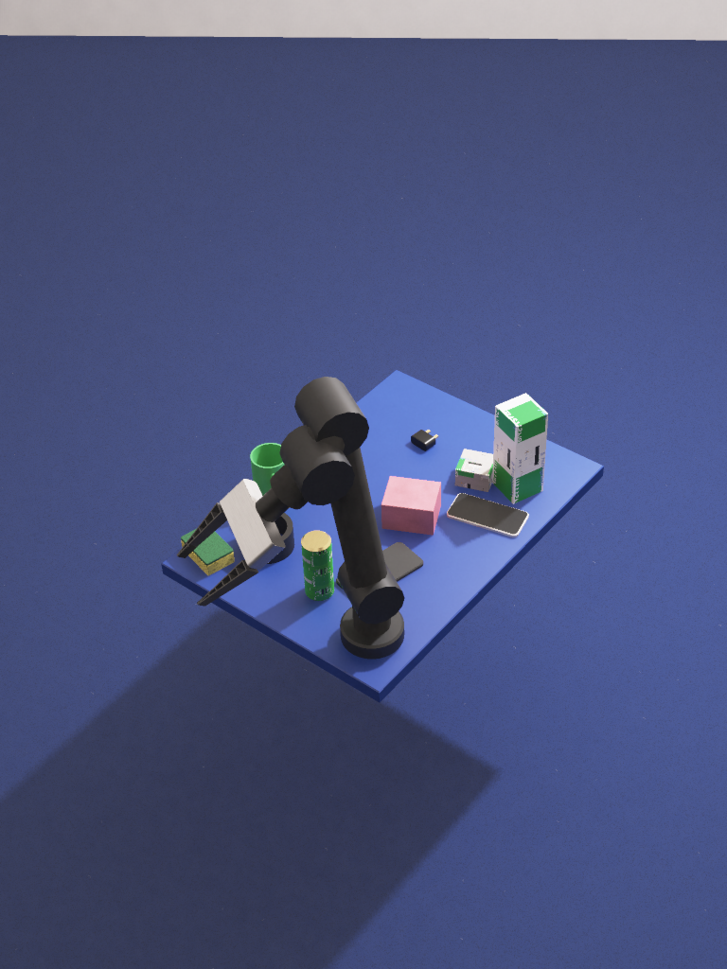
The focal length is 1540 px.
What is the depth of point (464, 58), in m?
5.655
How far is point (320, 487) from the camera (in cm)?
229.6
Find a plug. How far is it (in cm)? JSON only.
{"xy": [423, 439], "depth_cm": 306.4}
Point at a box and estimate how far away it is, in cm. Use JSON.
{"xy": [411, 505], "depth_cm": 286.5}
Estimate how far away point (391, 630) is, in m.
2.676
